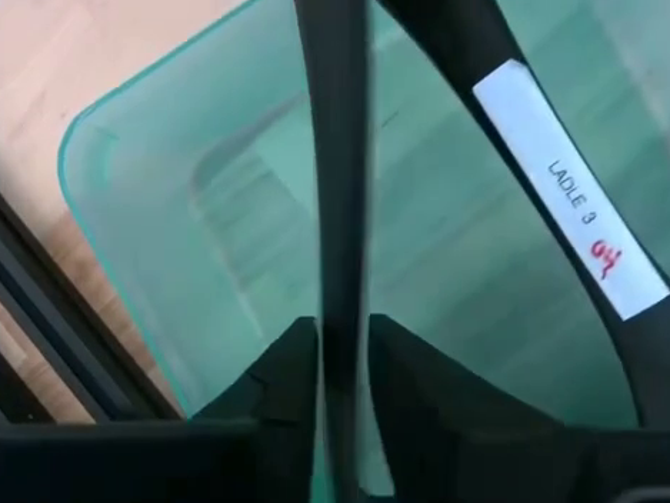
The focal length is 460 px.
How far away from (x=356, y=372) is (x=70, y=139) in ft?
0.594

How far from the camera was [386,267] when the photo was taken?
0.193m

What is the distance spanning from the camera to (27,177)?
0.210 meters

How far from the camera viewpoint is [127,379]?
7.95 inches

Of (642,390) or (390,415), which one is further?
(642,390)

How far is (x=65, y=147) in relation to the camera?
0.677ft

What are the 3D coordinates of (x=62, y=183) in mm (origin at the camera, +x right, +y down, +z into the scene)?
(-128, -32, 208)

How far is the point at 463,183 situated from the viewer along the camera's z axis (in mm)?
187

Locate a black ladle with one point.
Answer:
(332, 182)

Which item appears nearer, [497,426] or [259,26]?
[497,426]

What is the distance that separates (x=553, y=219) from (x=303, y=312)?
0.111m

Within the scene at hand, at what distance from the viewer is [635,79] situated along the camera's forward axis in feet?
0.582

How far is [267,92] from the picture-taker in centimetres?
19.2

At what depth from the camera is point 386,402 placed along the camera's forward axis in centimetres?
8.6

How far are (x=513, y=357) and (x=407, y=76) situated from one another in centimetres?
12.0

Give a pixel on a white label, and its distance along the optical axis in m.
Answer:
(570, 210), 0.114 m

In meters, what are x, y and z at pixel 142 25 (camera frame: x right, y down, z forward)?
(-0.085, -0.099, 0.198)

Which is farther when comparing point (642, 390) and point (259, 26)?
point (259, 26)
